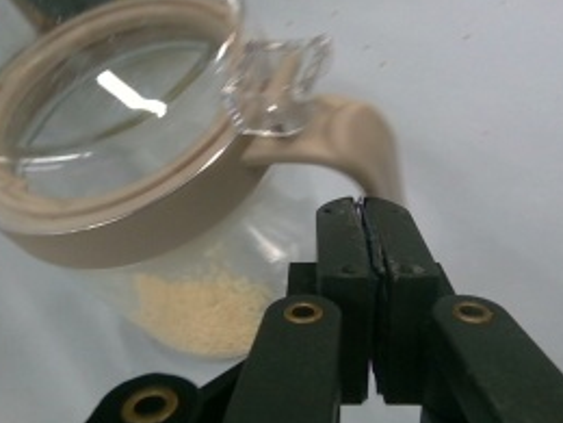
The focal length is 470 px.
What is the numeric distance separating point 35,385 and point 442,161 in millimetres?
181

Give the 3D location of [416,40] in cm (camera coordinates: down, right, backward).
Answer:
(-8.8, 7.0, -23.8)

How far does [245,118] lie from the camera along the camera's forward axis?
97 millimetres

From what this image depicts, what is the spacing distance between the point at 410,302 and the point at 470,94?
0.166 meters

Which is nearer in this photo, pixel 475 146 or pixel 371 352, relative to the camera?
pixel 371 352

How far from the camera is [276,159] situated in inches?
3.93

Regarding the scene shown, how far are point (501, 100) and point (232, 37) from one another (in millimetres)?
150

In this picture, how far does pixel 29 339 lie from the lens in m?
0.195

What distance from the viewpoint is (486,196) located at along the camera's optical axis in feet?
0.586

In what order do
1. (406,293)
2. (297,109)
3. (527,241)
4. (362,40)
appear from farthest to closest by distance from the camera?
(362,40) → (527,241) → (297,109) → (406,293)

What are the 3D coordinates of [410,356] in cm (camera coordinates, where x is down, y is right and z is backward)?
(2.3, 2.1, -7.4)

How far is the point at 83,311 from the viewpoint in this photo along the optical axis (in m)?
0.196

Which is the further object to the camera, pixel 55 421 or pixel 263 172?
pixel 55 421

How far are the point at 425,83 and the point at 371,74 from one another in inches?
1.08

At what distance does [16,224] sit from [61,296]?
0.113m

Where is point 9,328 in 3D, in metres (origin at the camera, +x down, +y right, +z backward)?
(0.048, -0.110, -0.201)

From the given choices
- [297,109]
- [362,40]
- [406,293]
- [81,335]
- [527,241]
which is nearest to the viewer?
[406,293]

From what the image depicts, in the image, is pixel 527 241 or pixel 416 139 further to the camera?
pixel 416 139

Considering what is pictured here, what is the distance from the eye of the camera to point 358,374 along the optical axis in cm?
7.4

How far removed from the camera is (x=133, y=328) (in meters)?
0.186

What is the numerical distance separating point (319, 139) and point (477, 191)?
0.384ft

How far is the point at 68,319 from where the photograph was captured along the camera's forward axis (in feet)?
0.643

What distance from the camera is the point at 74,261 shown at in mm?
105
